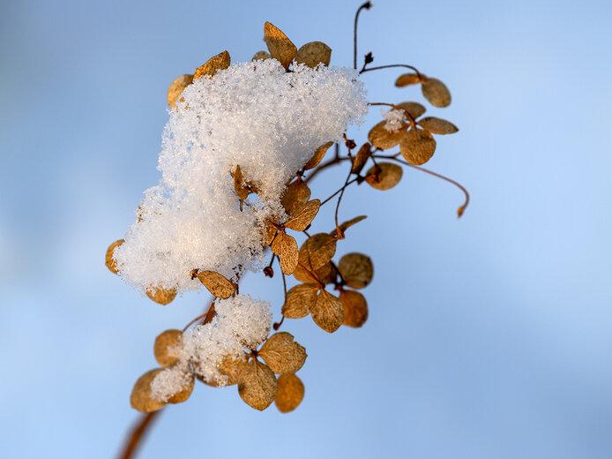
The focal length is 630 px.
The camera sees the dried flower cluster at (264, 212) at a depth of 15.4 centimetres.
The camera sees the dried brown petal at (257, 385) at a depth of 15.2 centimetres.
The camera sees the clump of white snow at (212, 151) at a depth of 15.4 centimetres.
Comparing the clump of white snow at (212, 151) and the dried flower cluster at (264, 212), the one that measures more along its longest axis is the dried flower cluster.
